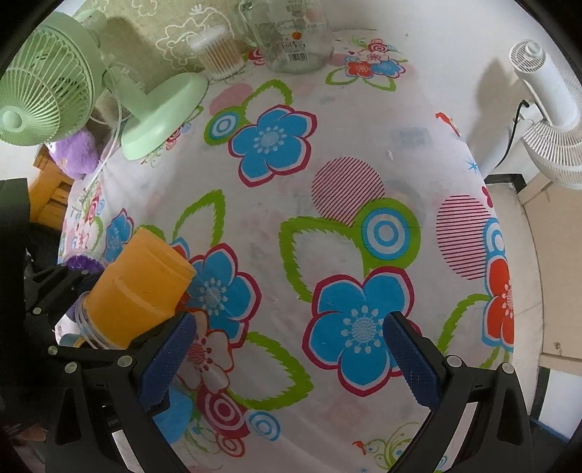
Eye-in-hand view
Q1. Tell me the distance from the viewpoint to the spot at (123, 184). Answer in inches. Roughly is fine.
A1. Approx. 10 inches

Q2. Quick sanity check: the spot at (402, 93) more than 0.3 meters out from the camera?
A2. No

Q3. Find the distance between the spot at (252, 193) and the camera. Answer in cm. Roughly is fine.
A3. Approx. 18 centimeters

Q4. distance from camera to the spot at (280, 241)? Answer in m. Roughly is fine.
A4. Approx. 0.16 meters

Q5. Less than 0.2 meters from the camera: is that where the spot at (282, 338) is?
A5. Yes

